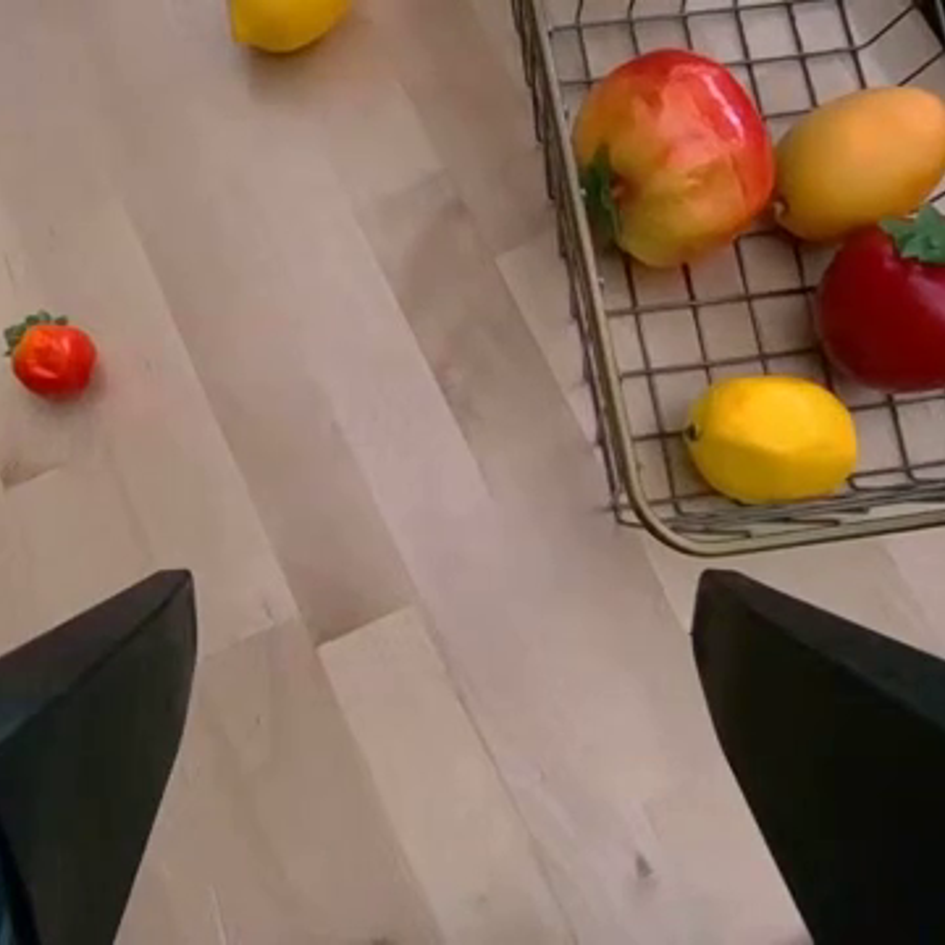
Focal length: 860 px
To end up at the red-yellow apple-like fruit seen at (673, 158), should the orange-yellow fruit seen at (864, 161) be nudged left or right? left
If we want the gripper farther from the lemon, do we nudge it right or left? left
